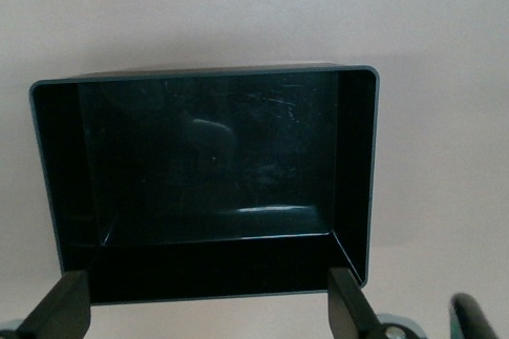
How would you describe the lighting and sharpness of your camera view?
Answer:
Dim and slightly soft
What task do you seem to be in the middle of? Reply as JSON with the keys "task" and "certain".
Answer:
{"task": "positioning the gripper over or near an empty dark bin, perhaps to pick it up or place something in it", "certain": false}
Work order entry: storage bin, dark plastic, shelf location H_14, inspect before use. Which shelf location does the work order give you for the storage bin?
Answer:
H_14
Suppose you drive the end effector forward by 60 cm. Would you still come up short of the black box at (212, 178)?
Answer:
no
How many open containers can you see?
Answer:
One
